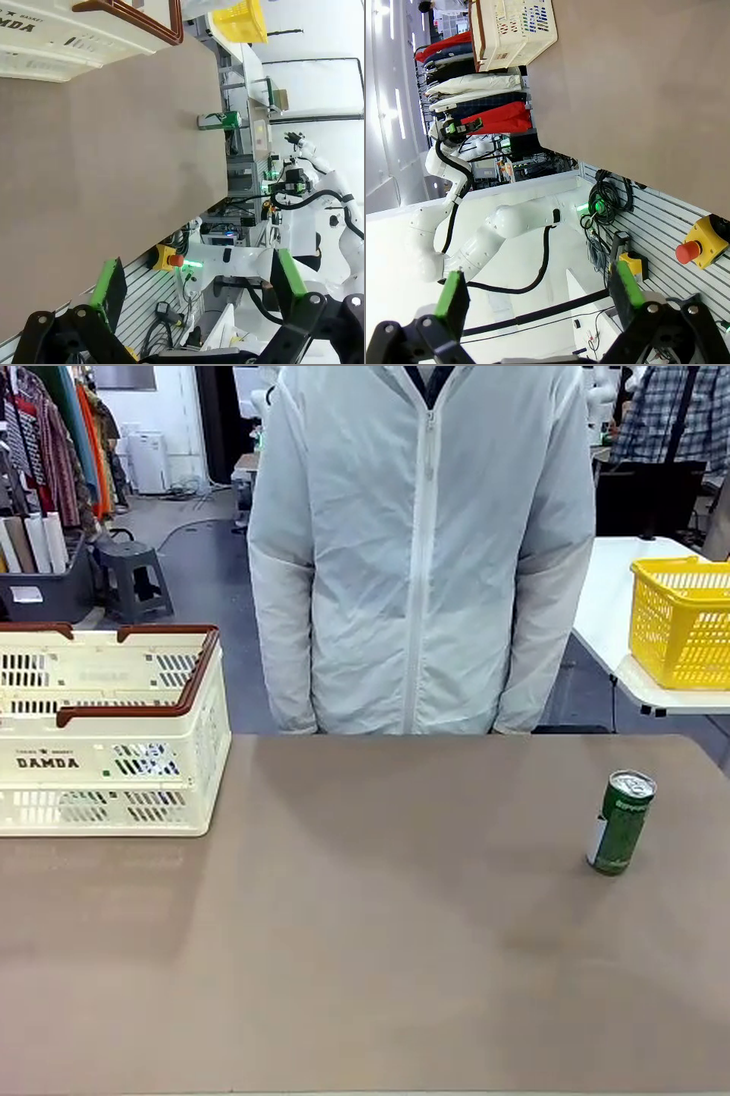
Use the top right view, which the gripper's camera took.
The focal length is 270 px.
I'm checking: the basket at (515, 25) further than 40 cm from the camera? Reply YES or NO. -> YES
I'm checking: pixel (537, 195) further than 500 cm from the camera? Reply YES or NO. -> NO
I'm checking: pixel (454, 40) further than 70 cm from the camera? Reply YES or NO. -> YES
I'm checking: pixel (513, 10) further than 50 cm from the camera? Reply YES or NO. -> YES
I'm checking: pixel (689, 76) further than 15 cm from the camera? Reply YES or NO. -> YES
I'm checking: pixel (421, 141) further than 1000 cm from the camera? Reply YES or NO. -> NO
